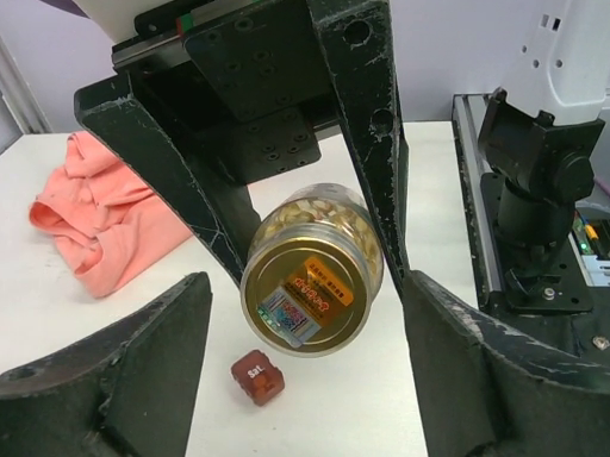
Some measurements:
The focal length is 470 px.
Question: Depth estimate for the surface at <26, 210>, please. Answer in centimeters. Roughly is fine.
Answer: 62 centimeters

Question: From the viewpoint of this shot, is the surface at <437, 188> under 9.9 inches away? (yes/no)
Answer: No

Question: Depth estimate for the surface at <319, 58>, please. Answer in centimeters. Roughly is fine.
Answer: 15 centimeters

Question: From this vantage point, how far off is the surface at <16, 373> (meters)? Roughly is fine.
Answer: 0.08 meters

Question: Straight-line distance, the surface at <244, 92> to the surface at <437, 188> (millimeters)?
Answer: 417 millimeters

